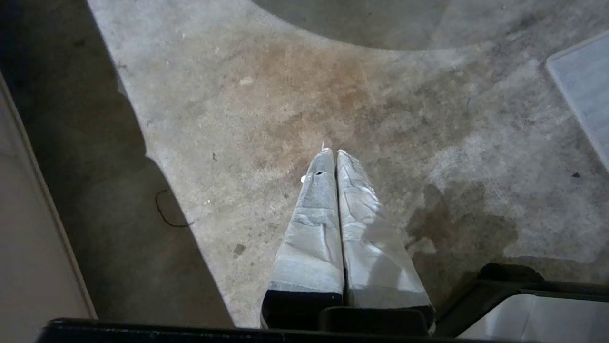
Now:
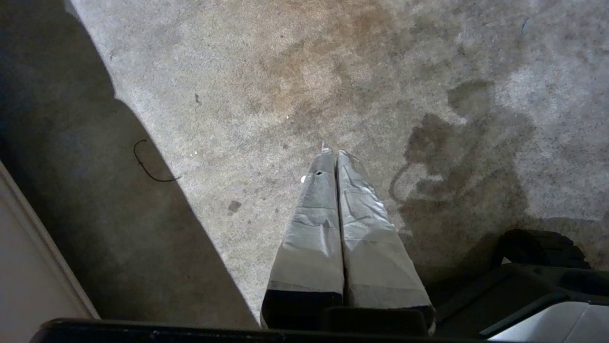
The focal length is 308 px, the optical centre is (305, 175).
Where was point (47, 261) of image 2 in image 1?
[74, 286]
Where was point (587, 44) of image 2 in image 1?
[517, 117]
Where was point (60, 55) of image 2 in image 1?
[106, 122]
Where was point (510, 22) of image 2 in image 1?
[458, 101]
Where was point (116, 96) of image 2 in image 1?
[146, 154]
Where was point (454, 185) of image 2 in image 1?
[431, 228]
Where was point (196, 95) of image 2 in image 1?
[213, 154]
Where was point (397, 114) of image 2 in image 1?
[378, 169]
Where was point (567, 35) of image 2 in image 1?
[502, 110]
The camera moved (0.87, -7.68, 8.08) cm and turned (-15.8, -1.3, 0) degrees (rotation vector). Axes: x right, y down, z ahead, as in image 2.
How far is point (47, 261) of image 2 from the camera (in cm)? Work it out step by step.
In image 1: (74, 286)
Lens distortion: small
With the camera's turn undone = (74, 286) rotated by (15.8, 1.3, 0) degrees = (97, 196)
Disparity in y = 196 - 261 = -65 px
Pixels from centre = 196 - 175 = 21 px
Depth = (focal length * move down - pixels from centre * move ahead) / disparity = (308 * (-7.68) - 21 * 8.08) / (-65) = (-2365.44 - 169.68) / (-65) = -2535.12 / (-65) = 39.0 cm
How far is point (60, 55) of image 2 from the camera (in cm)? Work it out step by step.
In image 1: (106, 122)
Lens distortion: small
With the camera's turn undone = (106, 122) rotated by (15.8, 1.3, 0) degrees = (98, 29)
Disparity in x = 98 - 60 = 38 px
Pixels from centre = 98 - 305 = -207 px
Depth = (focal length * move right - pixels from centre * move ahead) / disparity = (308 * 0.87 - (-207) * 8.08) / 38 = (267.96 - (-1672.56)) / 38 = 1940.52 / 38 = 51.1 cm
